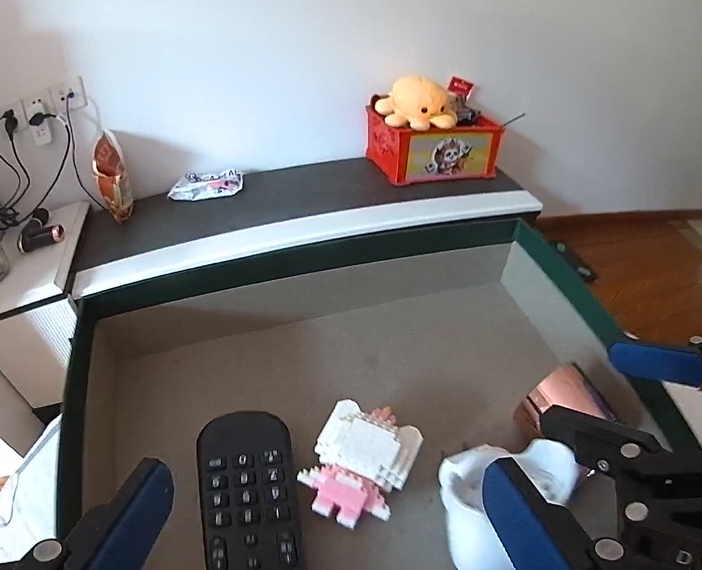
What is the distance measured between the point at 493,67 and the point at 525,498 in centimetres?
136.3

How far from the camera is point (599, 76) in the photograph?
1.260 metres

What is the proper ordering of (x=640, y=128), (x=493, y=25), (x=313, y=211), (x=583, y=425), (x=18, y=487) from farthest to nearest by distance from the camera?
(x=640, y=128) > (x=493, y=25) > (x=313, y=211) > (x=18, y=487) > (x=583, y=425)

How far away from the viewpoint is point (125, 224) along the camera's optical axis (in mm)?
937

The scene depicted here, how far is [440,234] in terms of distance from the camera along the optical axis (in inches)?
10.12

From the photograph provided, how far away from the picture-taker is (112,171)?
0.875 metres

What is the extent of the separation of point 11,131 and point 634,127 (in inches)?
87.86

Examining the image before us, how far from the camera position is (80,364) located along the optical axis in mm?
175

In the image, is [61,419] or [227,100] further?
[227,100]

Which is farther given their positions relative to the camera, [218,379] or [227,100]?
[227,100]

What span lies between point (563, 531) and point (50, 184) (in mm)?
1223

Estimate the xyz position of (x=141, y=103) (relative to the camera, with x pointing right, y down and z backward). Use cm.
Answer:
(-51.1, -47.9, -89.6)

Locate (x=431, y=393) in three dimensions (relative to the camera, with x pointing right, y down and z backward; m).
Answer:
(0.046, 0.059, -0.226)

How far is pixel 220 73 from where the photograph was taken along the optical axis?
3.050ft

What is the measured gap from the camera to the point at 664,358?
15.3 cm

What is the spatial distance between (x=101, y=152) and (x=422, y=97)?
78.1 cm

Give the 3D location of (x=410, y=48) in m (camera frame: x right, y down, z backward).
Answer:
(0.174, -0.672, -1.045)

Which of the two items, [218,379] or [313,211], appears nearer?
[218,379]

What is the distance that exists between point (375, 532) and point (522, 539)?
0.347 ft

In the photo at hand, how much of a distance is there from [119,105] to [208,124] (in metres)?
0.244

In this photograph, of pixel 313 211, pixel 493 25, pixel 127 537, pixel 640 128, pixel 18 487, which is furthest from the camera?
pixel 640 128

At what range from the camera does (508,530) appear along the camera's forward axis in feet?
0.280

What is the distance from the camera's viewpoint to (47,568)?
1.99 inches
